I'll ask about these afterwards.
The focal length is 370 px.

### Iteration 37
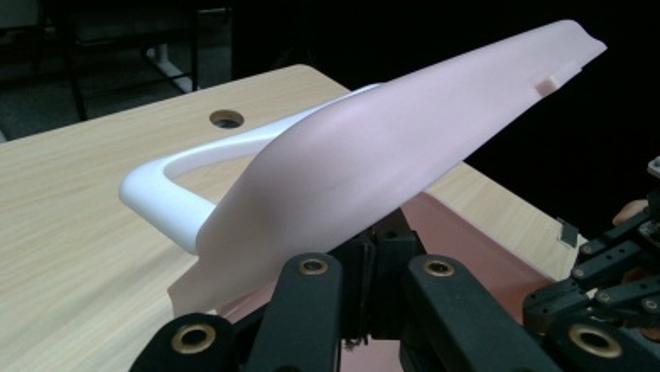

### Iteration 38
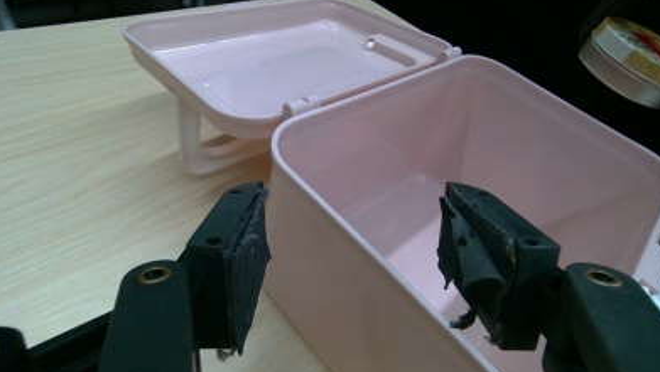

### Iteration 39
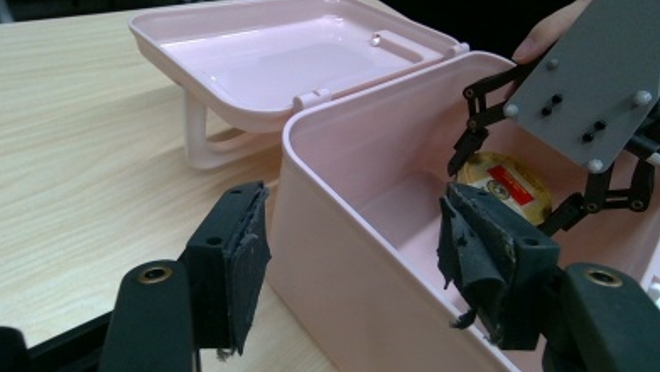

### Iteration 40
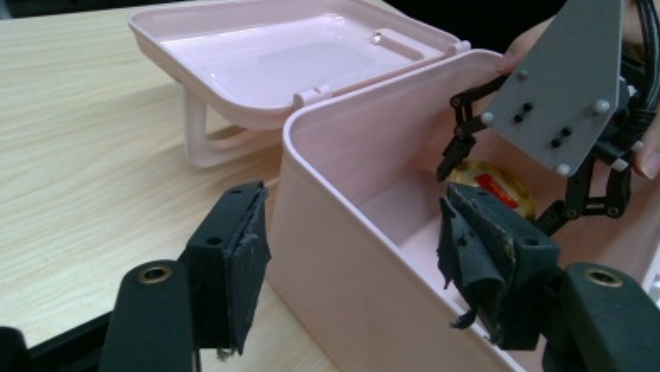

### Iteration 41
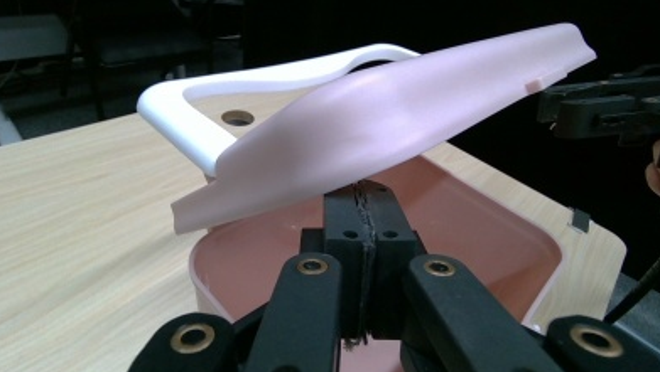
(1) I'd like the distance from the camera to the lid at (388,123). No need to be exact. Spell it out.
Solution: Nine centimetres
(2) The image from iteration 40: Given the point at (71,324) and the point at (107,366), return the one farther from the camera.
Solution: The point at (71,324)
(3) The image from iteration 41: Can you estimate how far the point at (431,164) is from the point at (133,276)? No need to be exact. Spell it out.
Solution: Twenty-eight centimetres
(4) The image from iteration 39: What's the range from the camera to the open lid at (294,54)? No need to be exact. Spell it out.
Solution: Thirty-one centimetres
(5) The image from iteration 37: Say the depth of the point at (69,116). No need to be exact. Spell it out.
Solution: One hundred forty centimetres
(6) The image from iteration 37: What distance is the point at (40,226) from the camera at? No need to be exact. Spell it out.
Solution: Thirty-four centimetres
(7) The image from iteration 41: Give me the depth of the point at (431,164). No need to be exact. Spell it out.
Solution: Thirty-one centimetres
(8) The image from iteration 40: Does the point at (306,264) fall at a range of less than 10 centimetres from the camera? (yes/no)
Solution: No
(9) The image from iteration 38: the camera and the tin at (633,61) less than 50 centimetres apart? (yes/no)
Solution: Yes
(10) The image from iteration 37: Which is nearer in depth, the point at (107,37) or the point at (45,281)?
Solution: The point at (45,281)
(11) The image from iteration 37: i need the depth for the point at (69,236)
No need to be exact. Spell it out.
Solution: Thirty-four centimetres
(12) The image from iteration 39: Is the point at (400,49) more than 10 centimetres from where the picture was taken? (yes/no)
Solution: Yes
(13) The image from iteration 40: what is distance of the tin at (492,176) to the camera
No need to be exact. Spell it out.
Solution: Twenty-nine centimetres
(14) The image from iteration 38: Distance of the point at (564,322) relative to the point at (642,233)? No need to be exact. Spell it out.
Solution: Eighteen centimetres
